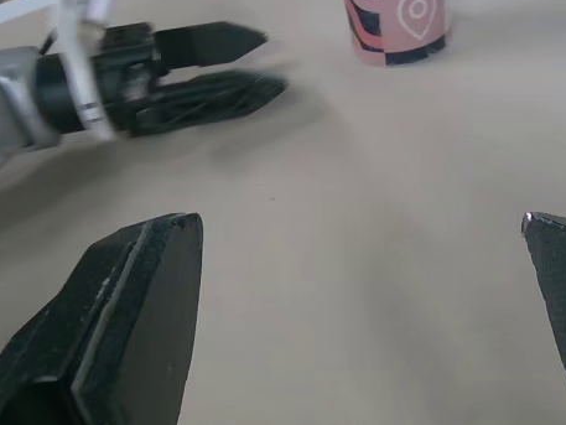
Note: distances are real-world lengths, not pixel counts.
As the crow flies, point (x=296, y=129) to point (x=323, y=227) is 8.2 cm.
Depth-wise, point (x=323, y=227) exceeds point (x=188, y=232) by 11.9 cm.
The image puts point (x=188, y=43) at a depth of 31.2 cm.
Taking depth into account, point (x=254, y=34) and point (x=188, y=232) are 26.0 cm apart.
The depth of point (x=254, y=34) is 32.0 cm.
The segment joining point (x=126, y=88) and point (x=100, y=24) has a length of 3.9 cm.
